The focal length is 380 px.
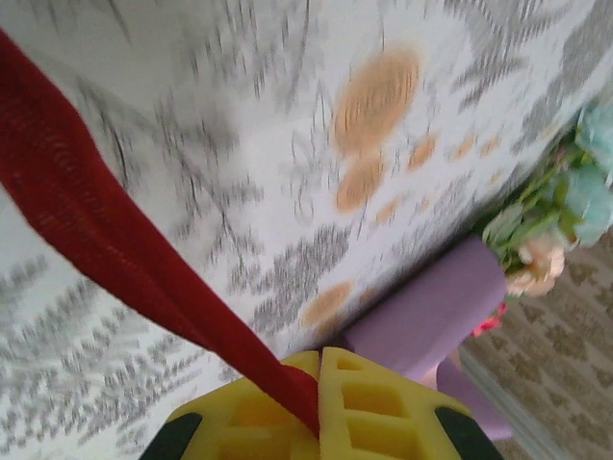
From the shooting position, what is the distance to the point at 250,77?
95 millimetres

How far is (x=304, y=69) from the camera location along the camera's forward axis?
104mm

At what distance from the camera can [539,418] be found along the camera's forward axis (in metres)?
0.757

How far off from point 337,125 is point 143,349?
4.57 inches

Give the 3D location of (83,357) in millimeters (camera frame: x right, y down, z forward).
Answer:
(-79, 45, 132)

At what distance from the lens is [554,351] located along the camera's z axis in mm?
639

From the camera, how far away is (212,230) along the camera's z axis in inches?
4.99

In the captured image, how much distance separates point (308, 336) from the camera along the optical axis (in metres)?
0.272

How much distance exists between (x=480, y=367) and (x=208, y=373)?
81.6 centimetres

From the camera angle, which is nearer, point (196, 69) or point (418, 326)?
point (196, 69)

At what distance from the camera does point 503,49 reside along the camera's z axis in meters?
0.161

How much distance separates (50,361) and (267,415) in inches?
3.58

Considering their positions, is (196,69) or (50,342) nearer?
(196,69)

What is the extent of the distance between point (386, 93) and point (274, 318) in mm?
133

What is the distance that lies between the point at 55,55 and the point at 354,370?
0.275ft

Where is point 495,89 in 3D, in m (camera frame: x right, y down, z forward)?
(0.093, -0.069, 0.182)

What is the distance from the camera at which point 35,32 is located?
0.209ft

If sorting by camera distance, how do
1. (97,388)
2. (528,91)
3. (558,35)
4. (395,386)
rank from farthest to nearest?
(528,91), (558,35), (97,388), (395,386)

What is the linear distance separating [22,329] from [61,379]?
0.037 meters

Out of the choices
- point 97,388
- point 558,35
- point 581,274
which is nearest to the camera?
point 97,388

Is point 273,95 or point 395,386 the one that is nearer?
point 395,386

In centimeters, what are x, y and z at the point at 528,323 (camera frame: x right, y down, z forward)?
(39.6, 16.7, 65.8)

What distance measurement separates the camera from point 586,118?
0.301 meters
